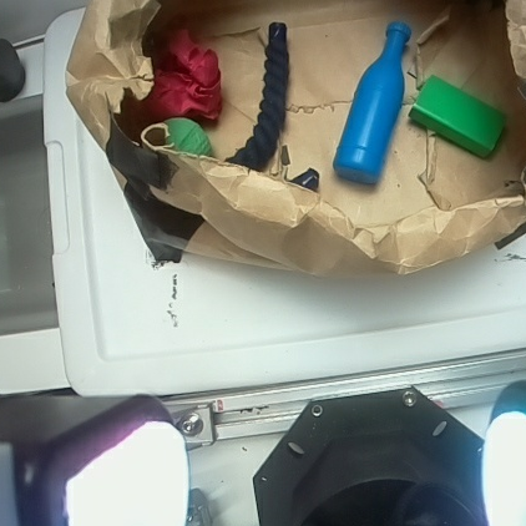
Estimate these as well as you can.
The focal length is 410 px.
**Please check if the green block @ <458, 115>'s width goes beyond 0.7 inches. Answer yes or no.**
Yes

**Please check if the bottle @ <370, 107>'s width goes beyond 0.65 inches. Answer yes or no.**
Yes

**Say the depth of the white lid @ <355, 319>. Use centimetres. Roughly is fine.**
28

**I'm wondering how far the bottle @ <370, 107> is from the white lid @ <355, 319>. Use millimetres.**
140

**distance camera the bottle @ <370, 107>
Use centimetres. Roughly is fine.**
27

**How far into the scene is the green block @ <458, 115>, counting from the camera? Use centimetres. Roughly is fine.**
27

